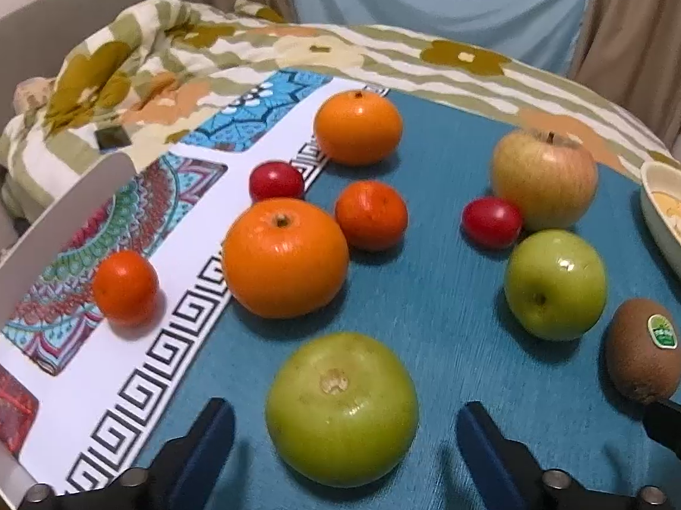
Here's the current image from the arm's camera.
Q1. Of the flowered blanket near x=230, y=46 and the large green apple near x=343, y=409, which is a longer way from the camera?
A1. flowered blanket

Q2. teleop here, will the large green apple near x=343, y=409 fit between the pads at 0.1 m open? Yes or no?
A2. Yes.

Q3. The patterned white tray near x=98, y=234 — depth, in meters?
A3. 0.199

